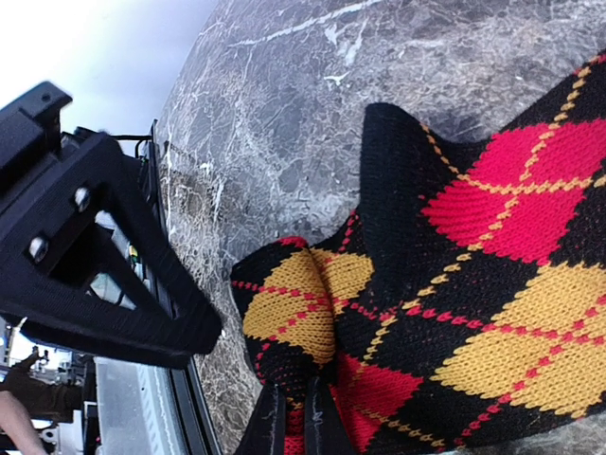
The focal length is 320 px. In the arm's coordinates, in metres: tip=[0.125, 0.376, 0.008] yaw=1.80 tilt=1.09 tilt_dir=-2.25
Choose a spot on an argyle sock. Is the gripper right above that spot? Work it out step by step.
Argyle sock: pixel (449, 312)
Going straight down, the gripper lands at: (322, 388)
Gap right in the image ≈ 0.050 m
Gap up in the image ≈ 0.022 m
Image right, in the arm's axes = (cos(yaw), sin(yaw)) = (cos(1.80), sin(1.80)) = (-0.227, 0.974)
Image up, in the arm's axes = (-sin(yaw), cos(yaw)) = (-0.974, -0.227)
Move = gap right * image right + gap up * image up = 0.050 * (-0.227, 0.974) + 0.022 * (-0.974, -0.227) = (-0.033, 0.044) m
New position = tip + move = (0.125, 0.376) + (-0.033, 0.044) = (0.092, 0.420) m
Distance to move = sqrt((-0.033)^2 + 0.044^2) = 0.055 m
Lined up (within 0.02 m)? 0.055 >= 0.02, so no
